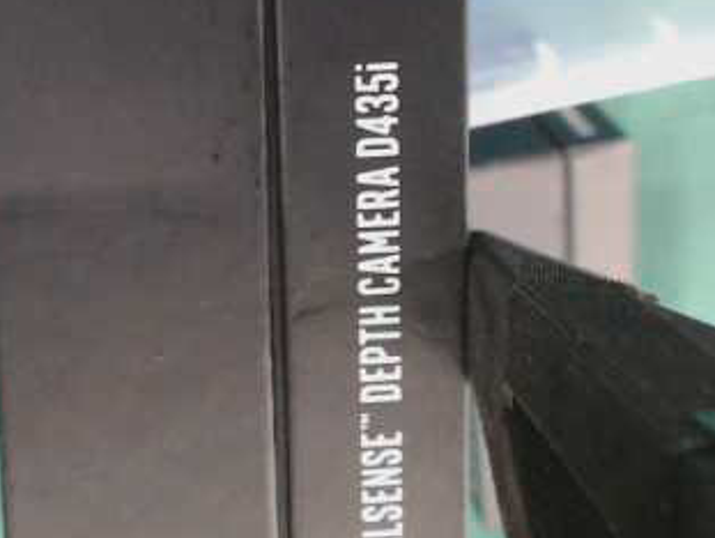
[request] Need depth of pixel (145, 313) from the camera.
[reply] 6 inches
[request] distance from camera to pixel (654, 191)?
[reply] 23 inches
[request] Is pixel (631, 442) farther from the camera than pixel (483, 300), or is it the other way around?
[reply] pixel (483, 300)
